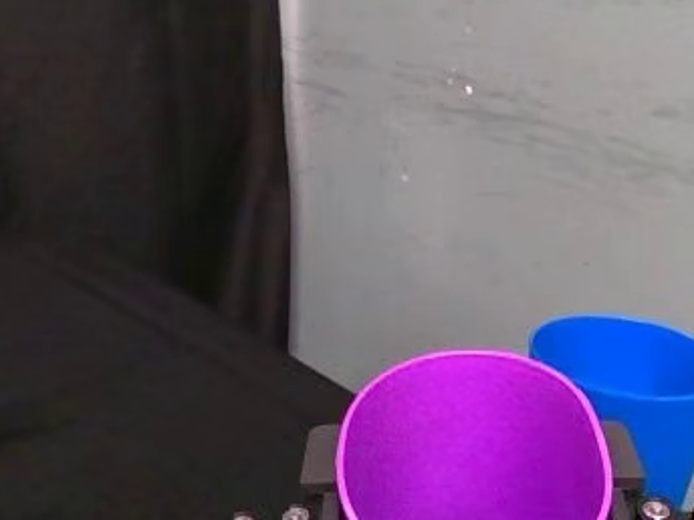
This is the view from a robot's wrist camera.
How far would I have to move to get from the surface at 241,305 to the surface at 226,323 in a straight line? about 0.383 m
From the camera, how far is the surface at 210,148? about 0.975 m
Which is nearer to the camera, would you say: the surface at 89,31 or the surface at 241,305? the surface at 89,31
